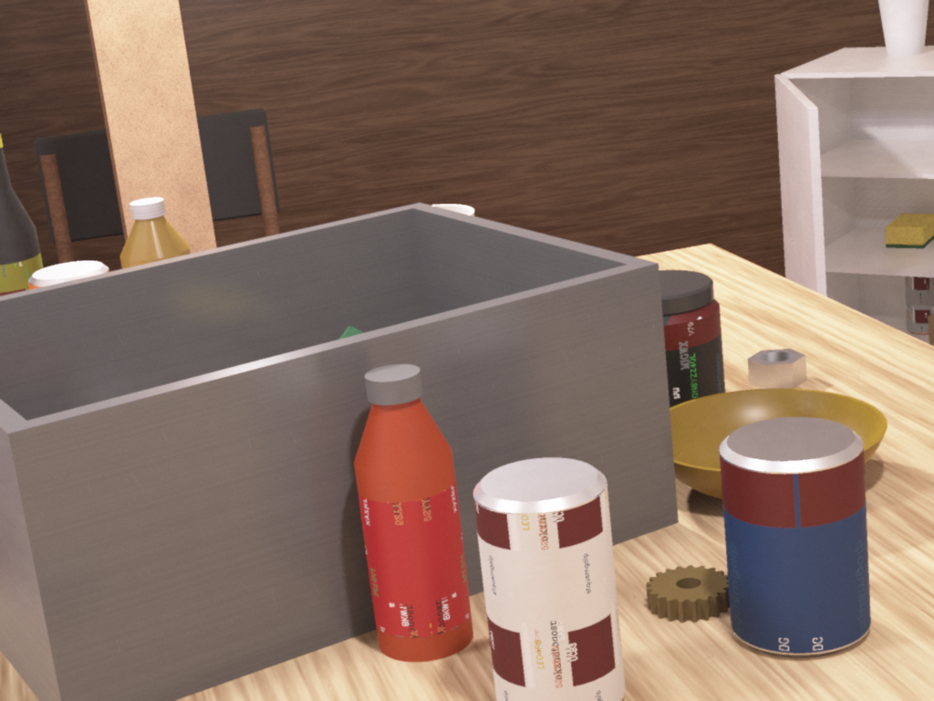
[request] Estimate how far from the lens the can seen at (796,536) is. (Unit: centimetres) Digits only.
[reply] 84.8
[request] checking depth order, the nut seen at (777,369) or the bottle seen at (411,523) nearer the camera?
[reply] bottle
[request] Point (674,400) — depth in centimetres? Digits only.
[reply] 121.4
[request] Depth to point (761,323), please. (Unit: centimetres) Digits only.
[reply] 145.3
